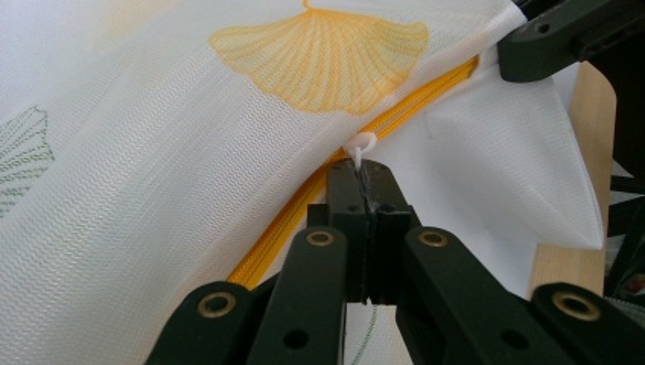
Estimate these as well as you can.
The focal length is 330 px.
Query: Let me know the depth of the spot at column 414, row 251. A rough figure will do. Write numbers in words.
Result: six centimetres
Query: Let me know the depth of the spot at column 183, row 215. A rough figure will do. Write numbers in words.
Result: eight centimetres
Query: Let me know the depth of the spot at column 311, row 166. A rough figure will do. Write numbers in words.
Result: nine centimetres
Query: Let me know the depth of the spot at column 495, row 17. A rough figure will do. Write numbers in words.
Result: ten centimetres
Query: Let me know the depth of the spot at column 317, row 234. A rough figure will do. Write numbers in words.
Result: seven centimetres
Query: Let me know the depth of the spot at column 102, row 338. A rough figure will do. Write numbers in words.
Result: seven centimetres
